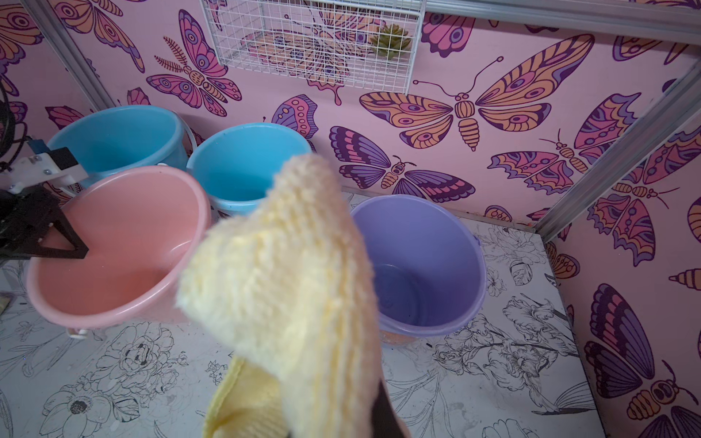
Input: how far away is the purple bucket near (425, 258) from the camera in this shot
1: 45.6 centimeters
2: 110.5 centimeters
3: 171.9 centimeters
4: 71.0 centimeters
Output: 1
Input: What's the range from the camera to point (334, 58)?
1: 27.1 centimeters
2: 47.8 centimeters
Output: 2
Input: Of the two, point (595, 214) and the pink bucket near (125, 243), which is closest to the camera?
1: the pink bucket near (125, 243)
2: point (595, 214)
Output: 1
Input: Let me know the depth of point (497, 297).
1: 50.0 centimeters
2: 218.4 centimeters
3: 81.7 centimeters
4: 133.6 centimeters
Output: 1
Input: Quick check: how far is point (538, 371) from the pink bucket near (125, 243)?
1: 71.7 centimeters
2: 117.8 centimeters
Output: 1
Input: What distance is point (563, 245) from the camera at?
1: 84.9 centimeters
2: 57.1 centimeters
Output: 2
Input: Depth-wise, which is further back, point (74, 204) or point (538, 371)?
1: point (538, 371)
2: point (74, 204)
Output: 1
